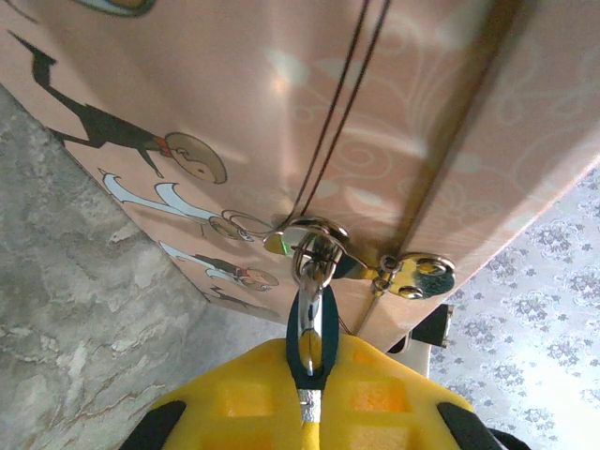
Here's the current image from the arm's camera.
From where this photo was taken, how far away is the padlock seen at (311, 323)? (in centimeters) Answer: 8 centimeters
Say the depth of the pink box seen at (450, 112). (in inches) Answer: 2 inches
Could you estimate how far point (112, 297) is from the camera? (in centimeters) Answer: 10 centimeters
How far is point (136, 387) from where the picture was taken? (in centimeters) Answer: 13 centimeters
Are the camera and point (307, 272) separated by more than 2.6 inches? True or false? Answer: True
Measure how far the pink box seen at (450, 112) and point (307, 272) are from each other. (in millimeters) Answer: 52 millimeters
